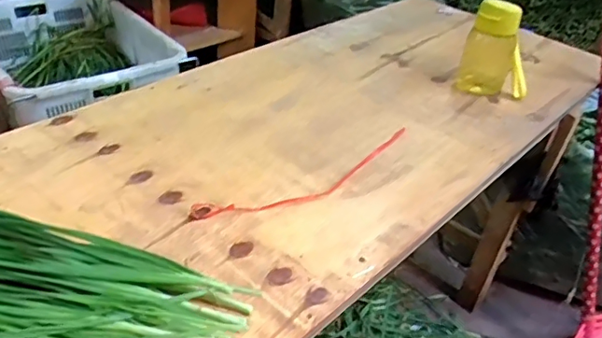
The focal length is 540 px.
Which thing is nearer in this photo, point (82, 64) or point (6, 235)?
point (6, 235)

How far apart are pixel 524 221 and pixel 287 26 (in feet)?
4.158

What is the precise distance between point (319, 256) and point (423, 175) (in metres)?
0.201

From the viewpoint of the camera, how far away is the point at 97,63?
1.771 metres

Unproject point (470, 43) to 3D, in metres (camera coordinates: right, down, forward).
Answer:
(0.260, -0.192, 0.843)

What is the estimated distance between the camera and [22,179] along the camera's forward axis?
600mm

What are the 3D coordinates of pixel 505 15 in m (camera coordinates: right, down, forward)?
(0.292, -0.219, 0.787)

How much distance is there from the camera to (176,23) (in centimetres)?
218.5

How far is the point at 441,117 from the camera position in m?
0.790

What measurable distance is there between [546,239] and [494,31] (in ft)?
2.160

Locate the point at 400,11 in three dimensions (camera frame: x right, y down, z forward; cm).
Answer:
(21.6, -33.9, 118.8)

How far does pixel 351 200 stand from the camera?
0.610 meters

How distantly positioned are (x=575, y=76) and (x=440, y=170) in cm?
46.8

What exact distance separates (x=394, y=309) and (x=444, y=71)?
608 millimetres

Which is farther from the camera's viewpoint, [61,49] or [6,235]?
[61,49]

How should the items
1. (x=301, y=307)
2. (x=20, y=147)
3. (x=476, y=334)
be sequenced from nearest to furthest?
(x=301, y=307) → (x=20, y=147) → (x=476, y=334)

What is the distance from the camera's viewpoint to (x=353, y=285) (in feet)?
1.667

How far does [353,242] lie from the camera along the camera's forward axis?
0.554m

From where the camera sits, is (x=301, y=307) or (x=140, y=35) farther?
(x=140, y=35)

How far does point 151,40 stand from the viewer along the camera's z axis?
1.688 meters

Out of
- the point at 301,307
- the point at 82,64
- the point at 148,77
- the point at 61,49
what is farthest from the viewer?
the point at 61,49

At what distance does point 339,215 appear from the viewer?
0.588 m

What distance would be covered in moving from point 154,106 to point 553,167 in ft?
2.359
